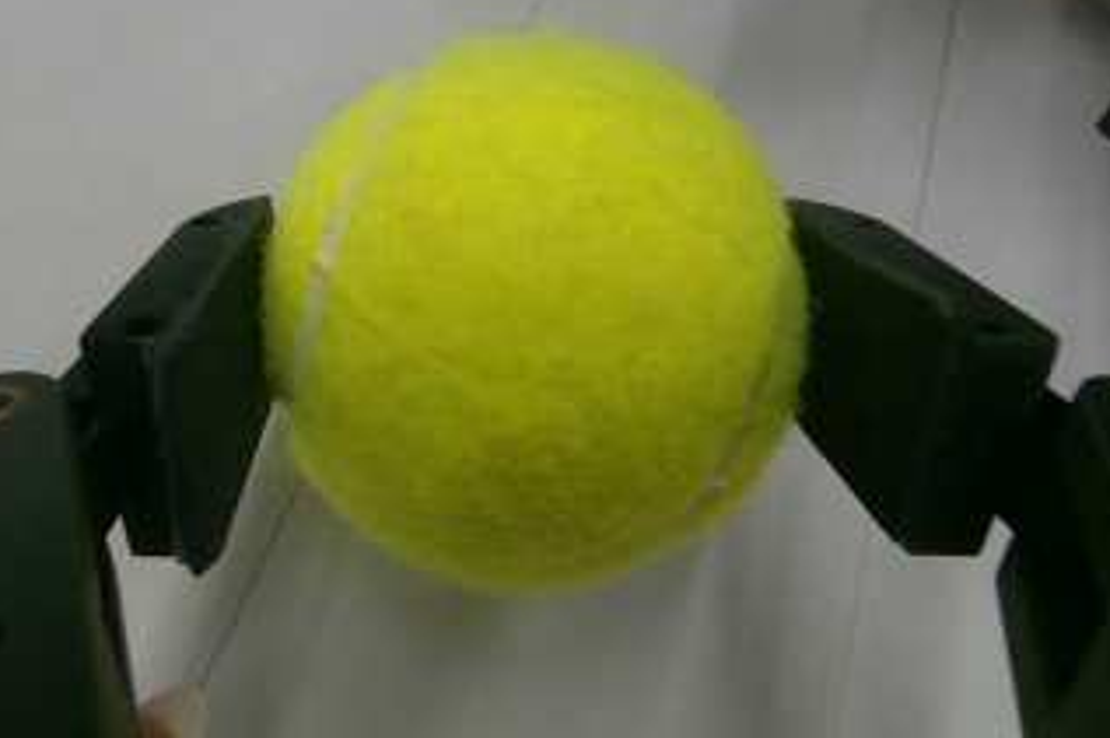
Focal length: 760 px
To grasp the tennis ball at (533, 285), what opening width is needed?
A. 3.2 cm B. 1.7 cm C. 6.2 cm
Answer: C. 6.2 cm
